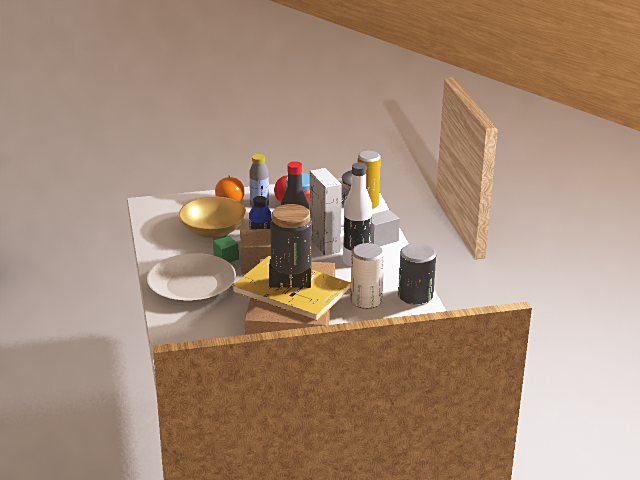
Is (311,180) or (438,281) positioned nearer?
(311,180)

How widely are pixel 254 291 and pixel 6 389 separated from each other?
1385 millimetres

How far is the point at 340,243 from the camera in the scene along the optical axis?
99.81 inches

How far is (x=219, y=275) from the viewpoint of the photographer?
2.445 meters

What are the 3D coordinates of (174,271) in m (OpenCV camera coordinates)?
(-0.311, 0.067, 2.458)

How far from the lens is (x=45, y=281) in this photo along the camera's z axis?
12.731 feet

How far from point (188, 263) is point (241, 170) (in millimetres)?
2154

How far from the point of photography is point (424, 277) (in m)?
2.331

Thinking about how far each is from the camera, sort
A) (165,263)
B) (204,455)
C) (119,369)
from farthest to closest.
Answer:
(119,369) → (165,263) → (204,455)

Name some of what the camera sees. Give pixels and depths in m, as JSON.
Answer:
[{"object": "block", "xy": [384, 228], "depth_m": 2.552}]

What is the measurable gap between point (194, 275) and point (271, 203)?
1.197 ft

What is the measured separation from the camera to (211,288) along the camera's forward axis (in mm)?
2408

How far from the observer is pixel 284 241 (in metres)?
2.211

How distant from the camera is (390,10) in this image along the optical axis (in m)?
5.775

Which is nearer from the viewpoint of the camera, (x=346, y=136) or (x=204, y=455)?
(x=204, y=455)

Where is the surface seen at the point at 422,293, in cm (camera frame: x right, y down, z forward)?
(21.0, 10.9, 235.0)

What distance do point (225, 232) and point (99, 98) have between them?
2840mm

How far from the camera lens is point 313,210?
254.0 centimetres
